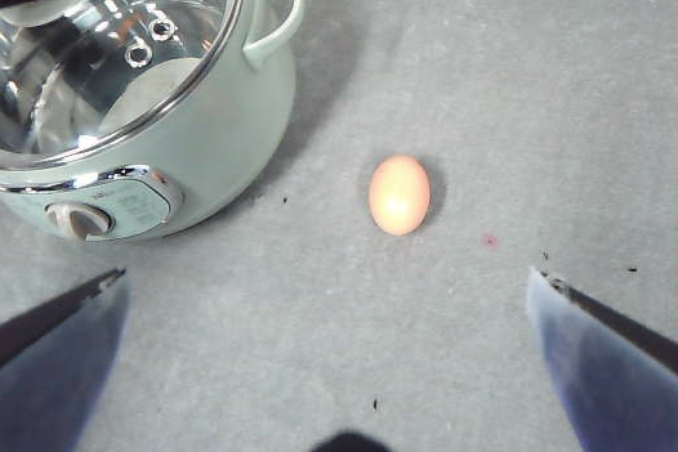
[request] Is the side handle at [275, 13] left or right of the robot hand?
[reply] Pretty sure it's left.
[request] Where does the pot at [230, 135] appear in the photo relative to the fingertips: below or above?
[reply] In the photo, the pot at [230, 135] is above the fingertips.
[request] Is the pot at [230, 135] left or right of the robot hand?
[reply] Pretty sure it's left.
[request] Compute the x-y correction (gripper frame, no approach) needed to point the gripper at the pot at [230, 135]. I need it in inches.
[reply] Go 3.0in to the left and 1.8in down.
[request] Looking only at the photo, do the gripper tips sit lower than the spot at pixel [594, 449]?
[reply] No.
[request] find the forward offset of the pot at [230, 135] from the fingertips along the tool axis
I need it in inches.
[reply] Approx. 10.2in.
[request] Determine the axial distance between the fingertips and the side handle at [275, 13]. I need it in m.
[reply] 0.303m from the fingertips.
